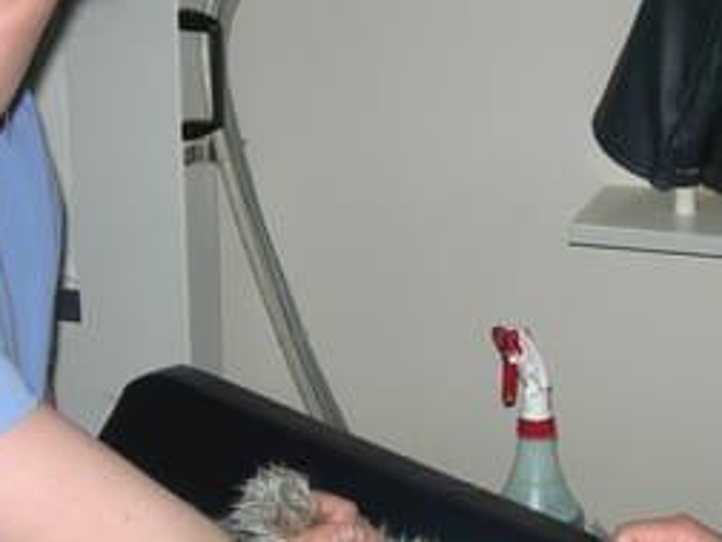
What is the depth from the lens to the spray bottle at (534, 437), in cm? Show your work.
Edges: (500, 325), (548, 517)
True size across the view ≈ 27.0 cm
Size in the image = √((548 − 500)² + (517 − 325)²) = 198 px
Focal length ≈ 1200 px
Distance from the camera = focal length × true size / size in the image = 1200 × 27.0 / 198 = 163.6 cm
